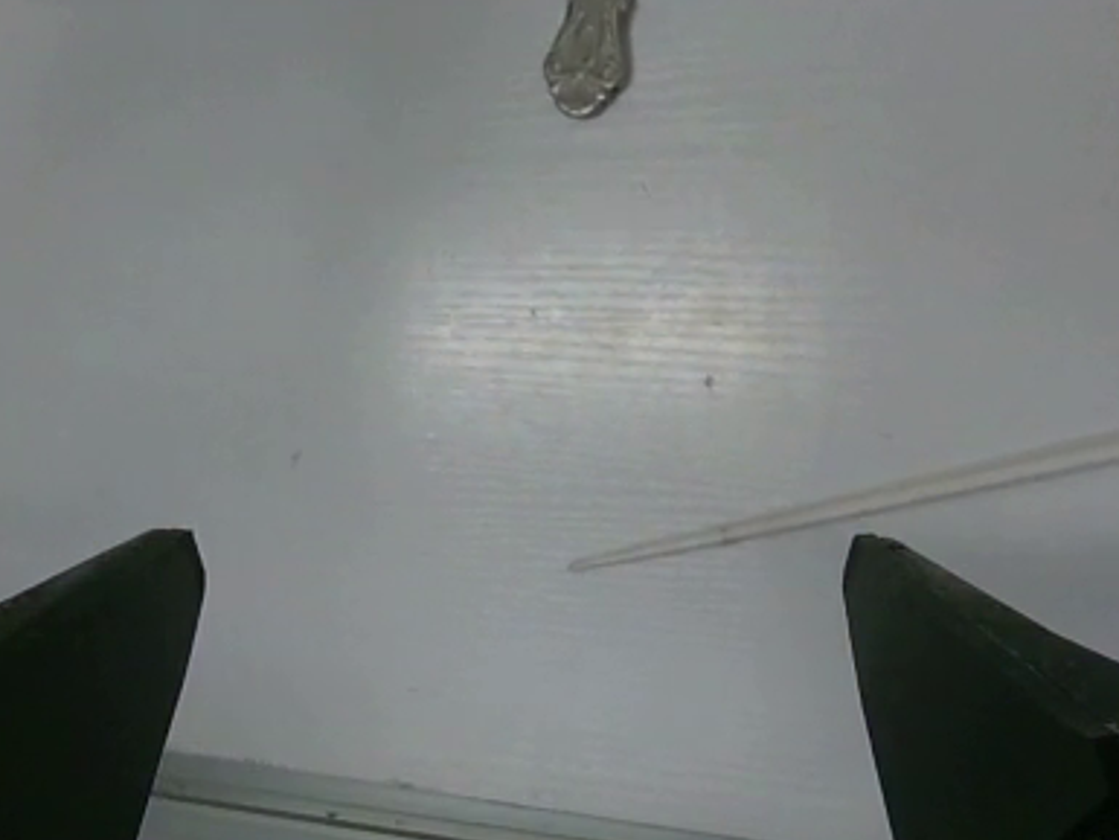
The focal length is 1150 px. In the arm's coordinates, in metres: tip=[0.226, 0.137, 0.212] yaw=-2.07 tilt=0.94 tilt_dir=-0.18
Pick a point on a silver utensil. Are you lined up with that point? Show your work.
Silver utensil: at (588, 59)
Going straight down, the gripper lands at: (808, 485)
Gap right in the picture ≈ -0.067 m
Gap up in the picture ≈ 0.129 m
Picture right, in the arm's axes = (cos(yaw), sin(yaw)) = (cos(-2.07), sin(-2.07)) = (-0.479, -0.878)
Picture up, in the arm's axes = (-sin(yaw), cos(yaw)) = (0.878, -0.479)
Move = gap right × picture right + gap up × picture up = -0.067 × (-0.479, -0.878) + 0.129 × (0.878, -0.479) = (0.145, -0.003) m
Goal = tip + move = (0.226, 0.137) + (0.145, -0.003) = (0.371, 0.134) m
Distance to move = √(0.145² + (-0.003)²) = 0.145 m
Lined up (within 0.02 m)? 0.145 ≥ 0.02, so no
